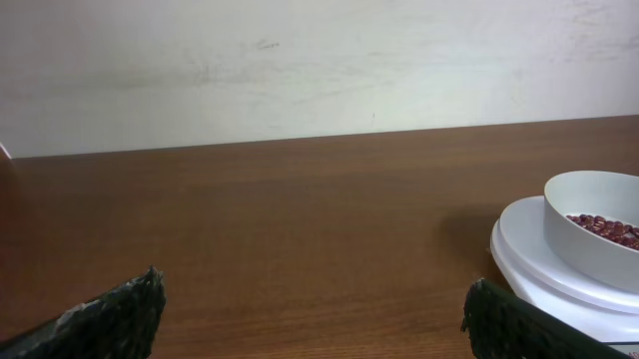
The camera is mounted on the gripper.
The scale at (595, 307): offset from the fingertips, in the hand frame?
8.4 inches to the right / 4.9 inches down / 4.3 inches forward

